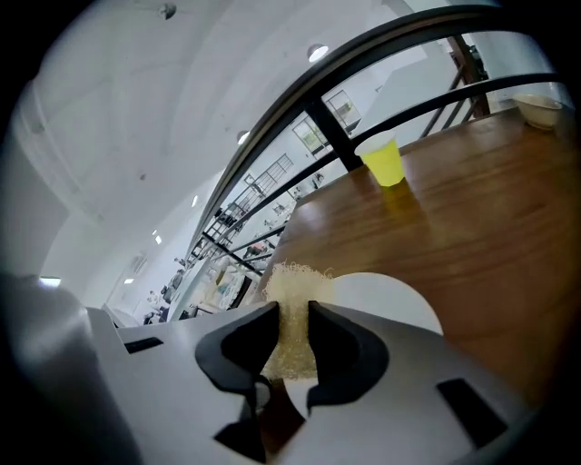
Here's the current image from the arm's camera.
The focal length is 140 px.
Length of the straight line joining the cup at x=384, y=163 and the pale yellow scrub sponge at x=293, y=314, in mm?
Looks like 235 mm.

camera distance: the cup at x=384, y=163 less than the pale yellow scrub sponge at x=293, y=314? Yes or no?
no

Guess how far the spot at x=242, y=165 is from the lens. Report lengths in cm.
Close to 49.3 cm.

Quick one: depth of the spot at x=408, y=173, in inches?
The depth is 7.3 in.

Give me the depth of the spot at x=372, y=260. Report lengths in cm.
Its depth is about 15.3 cm.

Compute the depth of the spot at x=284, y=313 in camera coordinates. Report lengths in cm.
Estimated at 10.2 cm.

